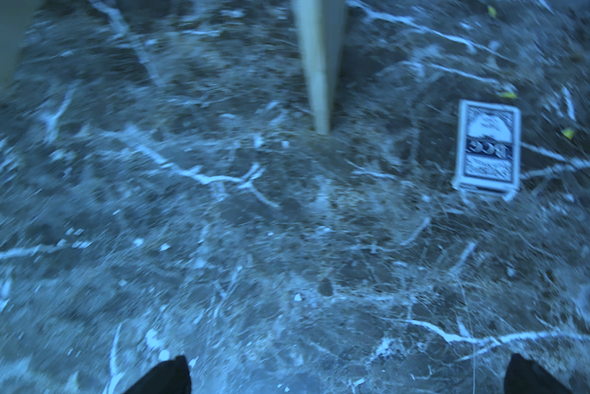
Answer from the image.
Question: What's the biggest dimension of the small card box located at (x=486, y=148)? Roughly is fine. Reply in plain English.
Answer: It's about 10 centimetres long.

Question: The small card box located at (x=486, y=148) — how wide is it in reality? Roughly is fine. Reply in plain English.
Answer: Approximately 7 centimetres.

